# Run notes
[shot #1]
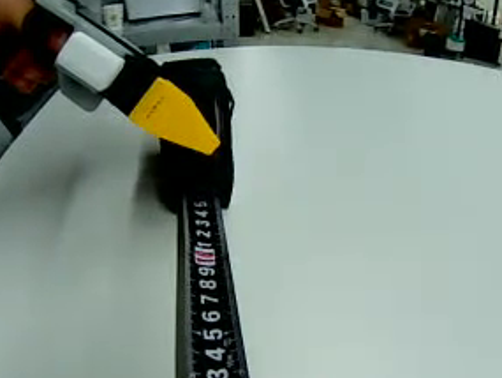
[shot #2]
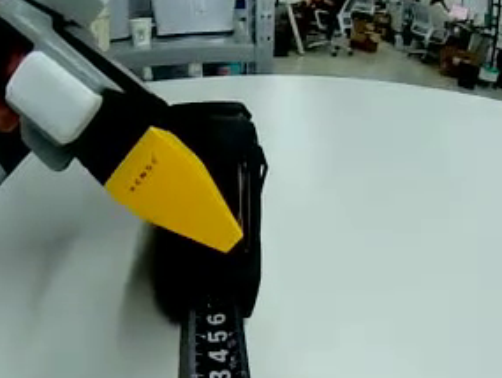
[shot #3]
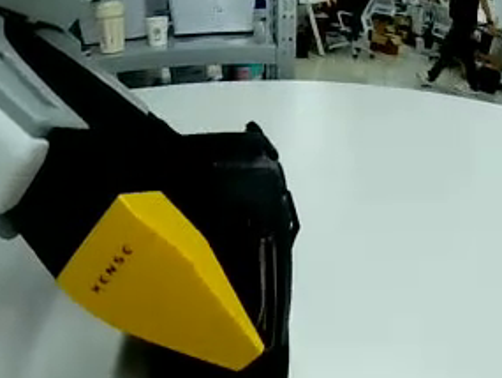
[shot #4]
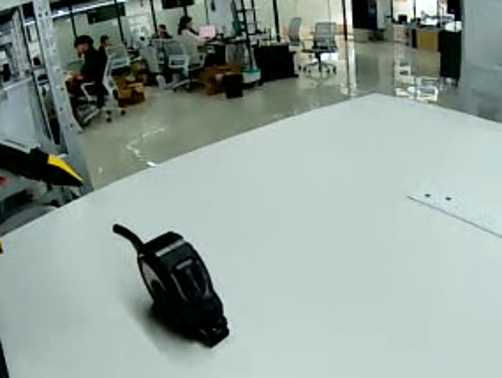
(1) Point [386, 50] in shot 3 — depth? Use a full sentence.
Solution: The camera sees point [386, 50] in shot 3 at a depth of 435.6cm.
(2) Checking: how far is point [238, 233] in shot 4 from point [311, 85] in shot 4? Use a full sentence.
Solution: The straight-line distance between point [238, 233] in shot 4 and point [311, 85] in shot 4 is 455.7cm.
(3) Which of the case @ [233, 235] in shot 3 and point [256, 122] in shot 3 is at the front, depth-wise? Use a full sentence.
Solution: Between the case @ [233, 235] in shot 3 and point [256, 122] in shot 3, the one closer to the camera is the case @ [233, 235] in shot 3.
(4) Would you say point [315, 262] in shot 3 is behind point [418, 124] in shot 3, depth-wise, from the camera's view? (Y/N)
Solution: N
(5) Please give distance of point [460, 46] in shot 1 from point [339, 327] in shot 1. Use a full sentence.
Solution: Point [339, 327] in shot 1 lies at a distance from point [460, 46] in shot 1 of about 489.2cm.
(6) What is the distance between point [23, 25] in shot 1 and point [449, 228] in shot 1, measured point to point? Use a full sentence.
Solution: The segment joining point [23, 25] in shot 1 and point [449, 228] in shot 1 has a length of 30.5cm.
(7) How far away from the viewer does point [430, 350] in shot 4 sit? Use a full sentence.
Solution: From where the picture was taken, point [430, 350] in shot 4 is about 29.0cm away.
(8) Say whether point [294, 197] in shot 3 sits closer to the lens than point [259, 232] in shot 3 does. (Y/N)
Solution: N
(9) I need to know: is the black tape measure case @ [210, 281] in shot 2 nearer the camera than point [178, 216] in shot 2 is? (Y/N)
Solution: N
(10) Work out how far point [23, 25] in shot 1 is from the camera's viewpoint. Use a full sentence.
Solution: The camera depth at point [23, 25] in shot 1 is 18.3cm.
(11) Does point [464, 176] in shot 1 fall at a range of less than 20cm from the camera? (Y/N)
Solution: N
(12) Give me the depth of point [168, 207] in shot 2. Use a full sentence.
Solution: Relative to the camera, point [168, 207] in shot 2 sits at a depth of 13.1cm.
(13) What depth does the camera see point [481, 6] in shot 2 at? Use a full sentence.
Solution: The camera depth at point [481, 6] in shot 2 is 425.9cm.
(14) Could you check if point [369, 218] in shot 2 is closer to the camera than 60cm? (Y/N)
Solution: Y
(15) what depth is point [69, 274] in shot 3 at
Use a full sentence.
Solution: Point [69, 274] in shot 3 lies at roughly 6.9cm from the camera.
